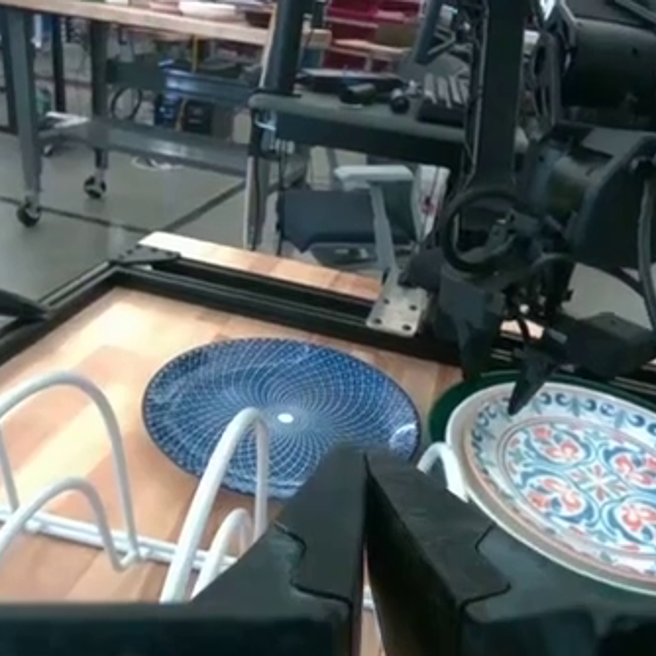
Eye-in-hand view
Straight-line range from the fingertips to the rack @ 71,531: 327 millimetres.
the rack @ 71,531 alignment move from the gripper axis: Left 154 millimetres, then down 175 millimetres.
